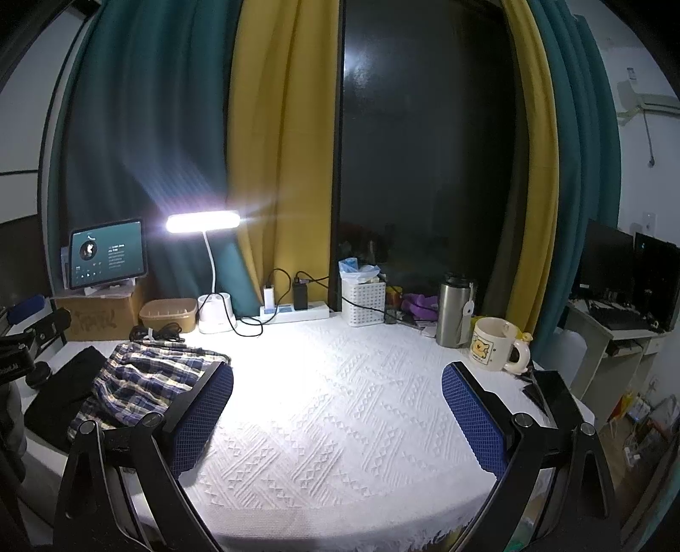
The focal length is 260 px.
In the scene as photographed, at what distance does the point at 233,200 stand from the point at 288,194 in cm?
13.6

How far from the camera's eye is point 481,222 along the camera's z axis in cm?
69.4

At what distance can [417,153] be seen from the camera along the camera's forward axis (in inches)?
24.51

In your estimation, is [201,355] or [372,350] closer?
[201,355]

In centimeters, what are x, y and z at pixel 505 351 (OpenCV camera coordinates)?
(30.9, 11.4, 40.2)

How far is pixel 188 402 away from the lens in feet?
0.228

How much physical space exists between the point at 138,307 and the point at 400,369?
2.153 ft

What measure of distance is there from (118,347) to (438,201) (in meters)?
0.856

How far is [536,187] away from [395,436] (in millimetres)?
721

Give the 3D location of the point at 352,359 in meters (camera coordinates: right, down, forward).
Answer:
(0.029, 0.146, 0.528)

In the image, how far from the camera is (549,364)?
2.284ft

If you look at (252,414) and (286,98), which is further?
(286,98)

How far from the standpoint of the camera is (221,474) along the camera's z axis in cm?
24.9

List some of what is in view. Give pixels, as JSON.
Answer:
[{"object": "black cloth", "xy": [63, 395]}]

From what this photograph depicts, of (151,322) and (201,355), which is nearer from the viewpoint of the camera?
(201,355)

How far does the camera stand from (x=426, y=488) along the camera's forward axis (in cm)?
24.3

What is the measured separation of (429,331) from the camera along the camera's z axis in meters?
0.593

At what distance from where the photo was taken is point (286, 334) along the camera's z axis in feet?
2.019
